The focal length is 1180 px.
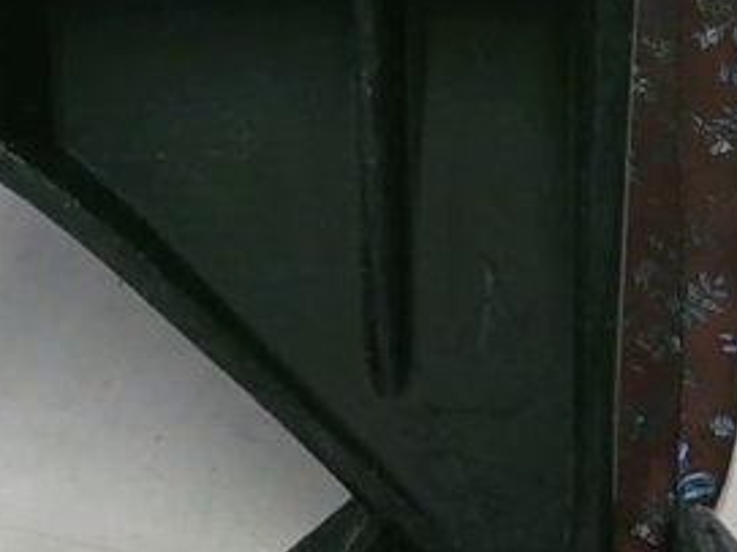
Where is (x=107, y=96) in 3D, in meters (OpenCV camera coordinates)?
(-0.024, -0.017, 0.121)

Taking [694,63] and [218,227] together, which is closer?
[218,227]

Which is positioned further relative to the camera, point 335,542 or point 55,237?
point 55,237

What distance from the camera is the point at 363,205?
0.118m

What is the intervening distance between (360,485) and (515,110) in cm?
4.2

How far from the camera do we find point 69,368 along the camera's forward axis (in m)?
0.177

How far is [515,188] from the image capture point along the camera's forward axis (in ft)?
0.384

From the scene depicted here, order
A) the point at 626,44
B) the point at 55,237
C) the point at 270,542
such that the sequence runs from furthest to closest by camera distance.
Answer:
1. the point at 55,237
2. the point at 270,542
3. the point at 626,44

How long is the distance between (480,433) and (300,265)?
0.025 meters

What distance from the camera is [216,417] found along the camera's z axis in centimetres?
16.8

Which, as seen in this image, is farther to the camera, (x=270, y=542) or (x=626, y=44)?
(x=270, y=542)

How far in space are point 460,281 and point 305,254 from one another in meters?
0.016

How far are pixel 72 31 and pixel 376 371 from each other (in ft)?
0.142

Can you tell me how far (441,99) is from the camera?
4.59 inches

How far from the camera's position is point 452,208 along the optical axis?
0.118 m

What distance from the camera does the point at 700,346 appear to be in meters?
0.166

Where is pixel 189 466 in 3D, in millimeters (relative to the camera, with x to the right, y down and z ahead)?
(-24, 26, 163)

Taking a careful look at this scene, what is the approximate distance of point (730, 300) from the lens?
0.563 feet

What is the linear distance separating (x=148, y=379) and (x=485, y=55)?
8.0cm

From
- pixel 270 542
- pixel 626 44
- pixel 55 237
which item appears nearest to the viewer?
pixel 626 44

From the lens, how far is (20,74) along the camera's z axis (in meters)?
0.118

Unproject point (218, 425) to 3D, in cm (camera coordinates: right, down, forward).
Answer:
(-2.0, 2.1, 16.7)
